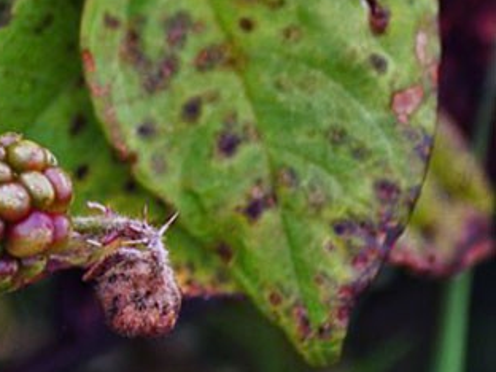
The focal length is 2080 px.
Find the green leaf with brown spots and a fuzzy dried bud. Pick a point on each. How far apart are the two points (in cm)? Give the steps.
Green leaf with brown spots: pixel (65, 112), depth ~ 20.1 cm
Fuzzy dried bud: pixel (139, 291), depth ~ 17.7 cm
Difference in the image plane ~ 1.6 cm
Depth difference = 20.1 - 17.7 = 2.4 cm
Straight-line distance = sqrt(difference in the image plane**2 + depth difference**2) = sqrt(1.6**2 + 2.4**2) = 2.9 cm
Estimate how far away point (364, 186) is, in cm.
18.9
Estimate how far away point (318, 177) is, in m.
0.19
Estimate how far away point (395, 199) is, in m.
0.19
